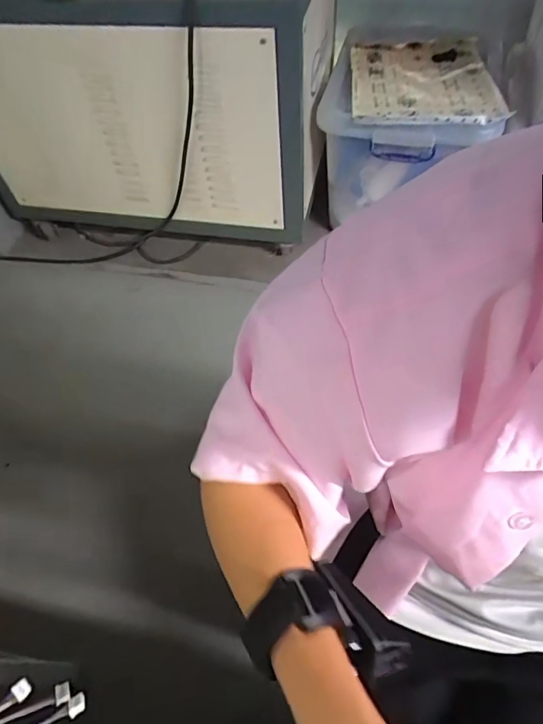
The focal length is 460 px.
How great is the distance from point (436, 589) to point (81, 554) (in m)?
0.904

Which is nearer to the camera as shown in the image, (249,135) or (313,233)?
(249,135)

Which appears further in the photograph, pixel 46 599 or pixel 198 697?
pixel 46 599

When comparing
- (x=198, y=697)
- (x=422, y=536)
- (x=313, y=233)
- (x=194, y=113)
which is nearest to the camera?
(x=422, y=536)

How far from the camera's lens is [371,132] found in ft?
4.072

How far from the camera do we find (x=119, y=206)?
1.461 metres

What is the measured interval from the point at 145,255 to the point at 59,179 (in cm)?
34.5

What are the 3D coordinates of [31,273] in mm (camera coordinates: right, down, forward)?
(-823, -302, 1566)

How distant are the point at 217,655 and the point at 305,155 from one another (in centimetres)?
131.7

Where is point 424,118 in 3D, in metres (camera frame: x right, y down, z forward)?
(0.400, -0.637, 1.194)

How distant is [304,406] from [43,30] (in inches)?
51.51

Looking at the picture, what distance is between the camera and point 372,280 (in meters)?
0.198

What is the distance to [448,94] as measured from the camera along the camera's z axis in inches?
50.30

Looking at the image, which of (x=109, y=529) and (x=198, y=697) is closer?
(x=198, y=697)

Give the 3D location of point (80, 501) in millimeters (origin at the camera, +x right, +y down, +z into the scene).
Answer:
(-454, 331, 1085)

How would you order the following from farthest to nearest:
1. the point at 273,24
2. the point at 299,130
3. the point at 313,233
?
1. the point at 313,233
2. the point at 299,130
3. the point at 273,24

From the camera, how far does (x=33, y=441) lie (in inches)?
47.82

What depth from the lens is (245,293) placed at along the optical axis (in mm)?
1488

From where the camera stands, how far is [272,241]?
4.958 ft

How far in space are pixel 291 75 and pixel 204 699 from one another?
4.500 feet

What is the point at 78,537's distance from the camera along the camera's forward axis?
1056 mm

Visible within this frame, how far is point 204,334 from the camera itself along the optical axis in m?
1.512

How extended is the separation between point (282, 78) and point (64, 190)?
824mm
